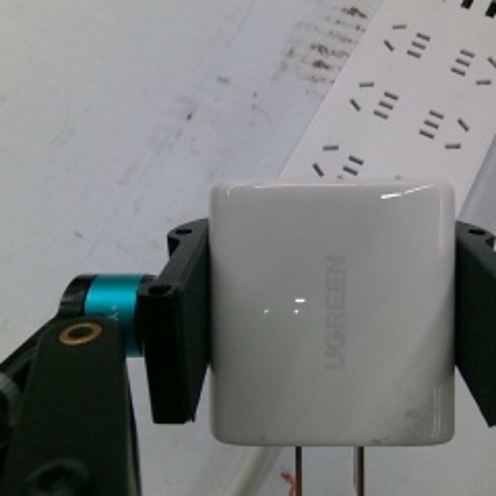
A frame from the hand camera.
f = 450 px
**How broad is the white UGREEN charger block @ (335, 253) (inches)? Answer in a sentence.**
A gripper closing on the white UGREEN charger block @ (335, 253) needs an opening of about 2.0 inches.

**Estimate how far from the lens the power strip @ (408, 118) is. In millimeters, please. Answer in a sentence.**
Measured from the camera, the power strip @ (408, 118) is 229 millimeters away.

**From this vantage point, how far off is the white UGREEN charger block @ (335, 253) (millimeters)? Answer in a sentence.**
Relative to the camera, the white UGREEN charger block @ (335, 253) sits at a depth of 93 millimeters.

